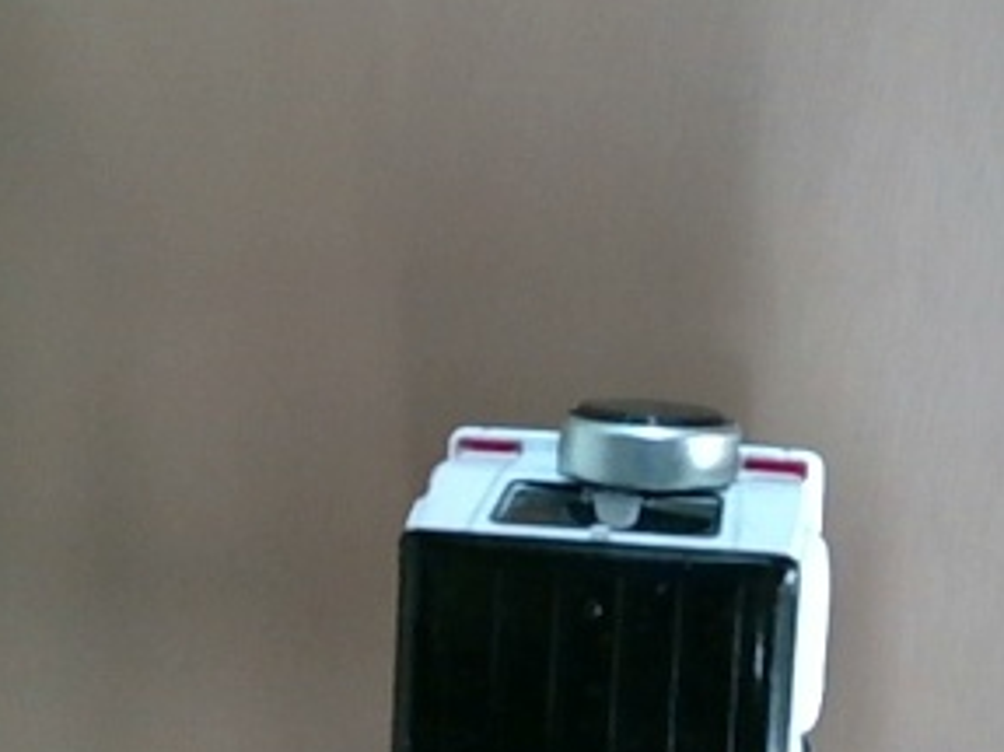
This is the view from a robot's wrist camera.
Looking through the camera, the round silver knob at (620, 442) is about 14.3 centimeters away.
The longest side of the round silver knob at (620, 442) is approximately 1.9 centimeters.
